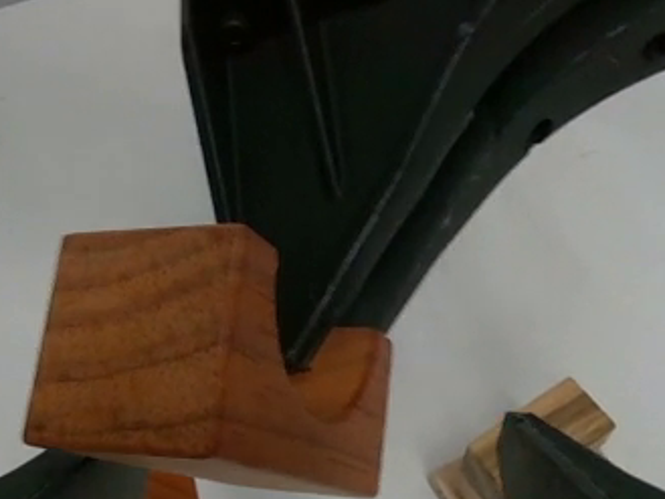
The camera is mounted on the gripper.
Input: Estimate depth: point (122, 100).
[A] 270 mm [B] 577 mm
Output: B
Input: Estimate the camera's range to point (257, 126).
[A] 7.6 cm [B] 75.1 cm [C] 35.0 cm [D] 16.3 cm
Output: D
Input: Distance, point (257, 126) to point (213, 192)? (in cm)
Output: 1.7 cm
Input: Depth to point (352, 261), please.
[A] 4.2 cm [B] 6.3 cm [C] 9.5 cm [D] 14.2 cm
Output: D
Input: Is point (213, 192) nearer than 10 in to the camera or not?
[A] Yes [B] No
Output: A
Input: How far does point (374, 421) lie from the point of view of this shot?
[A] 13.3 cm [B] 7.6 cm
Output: A
